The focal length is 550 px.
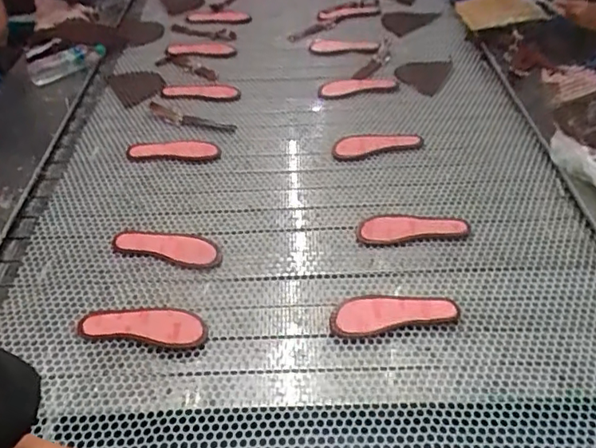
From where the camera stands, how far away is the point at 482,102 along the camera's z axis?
4.703ft

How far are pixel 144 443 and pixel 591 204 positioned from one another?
949 millimetres

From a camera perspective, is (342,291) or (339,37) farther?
(339,37)

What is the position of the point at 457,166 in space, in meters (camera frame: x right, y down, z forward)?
(0.363, -0.131, 1.249)

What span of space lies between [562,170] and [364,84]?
1.739 ft

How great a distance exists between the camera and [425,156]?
1.256 metres

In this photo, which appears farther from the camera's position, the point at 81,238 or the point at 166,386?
the point at 81,238

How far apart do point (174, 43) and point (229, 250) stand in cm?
102.1

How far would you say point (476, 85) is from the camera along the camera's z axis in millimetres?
1428

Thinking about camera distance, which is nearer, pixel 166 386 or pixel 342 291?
pixel 166 386

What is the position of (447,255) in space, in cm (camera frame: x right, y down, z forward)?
(28.6, 5.9, 104.9)

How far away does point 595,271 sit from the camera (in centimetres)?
100.6

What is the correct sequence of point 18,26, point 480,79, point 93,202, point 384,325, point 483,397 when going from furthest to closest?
point 18,26
point 480,79
point 93,202
point 384,325
point 483,397

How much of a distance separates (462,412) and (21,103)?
4.674 feet

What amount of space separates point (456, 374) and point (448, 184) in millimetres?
449

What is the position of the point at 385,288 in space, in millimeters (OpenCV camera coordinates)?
(162, 119, 1015)

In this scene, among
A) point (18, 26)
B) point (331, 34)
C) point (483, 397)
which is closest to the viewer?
point (483, 397)

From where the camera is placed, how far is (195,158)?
132.3 cm

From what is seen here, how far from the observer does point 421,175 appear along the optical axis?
121.1cm

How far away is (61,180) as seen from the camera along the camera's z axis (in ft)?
4.237

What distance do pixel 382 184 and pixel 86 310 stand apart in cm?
64.7

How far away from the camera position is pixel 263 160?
4.321ft

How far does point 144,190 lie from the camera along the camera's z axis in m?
1.240
